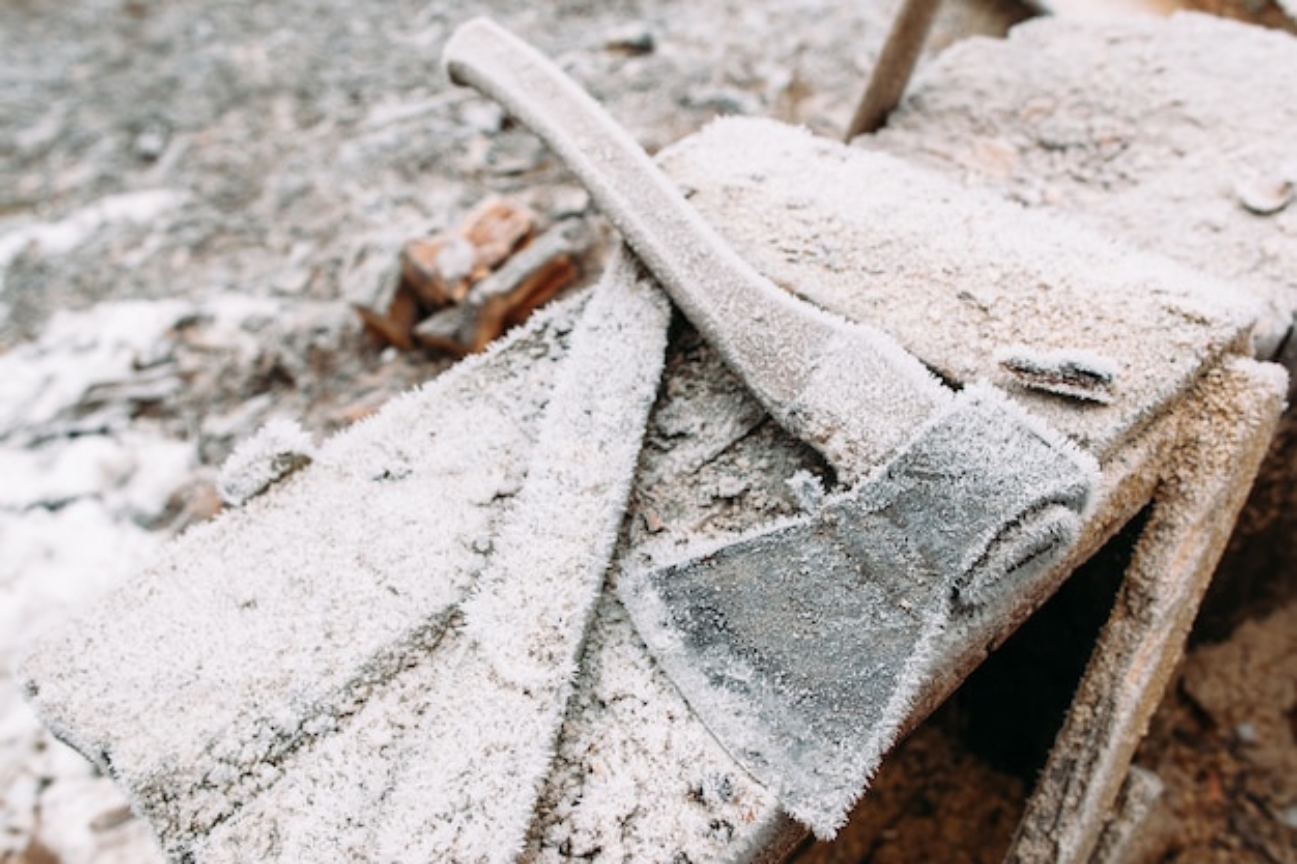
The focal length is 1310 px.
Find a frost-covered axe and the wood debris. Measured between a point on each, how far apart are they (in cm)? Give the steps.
Frost-covered axe: at (869, 543), depth: about 53.3 cm
Wood debris: at (477, 278), depth: about 90.4 cm
Offset in the image plane: about 25.7 cm
Depth offset = 90.4 - 53.3 = 37.1 cm
Distance = sqrt(offset in the image plane^2 + depth offset^2) = sqrt(25.7^2 + 37.1^2) = 45.1 cm
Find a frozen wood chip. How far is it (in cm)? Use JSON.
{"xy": [1061, 371], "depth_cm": 57.2}
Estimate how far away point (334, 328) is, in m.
0.99
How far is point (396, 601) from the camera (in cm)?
57.2
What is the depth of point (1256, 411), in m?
0.59
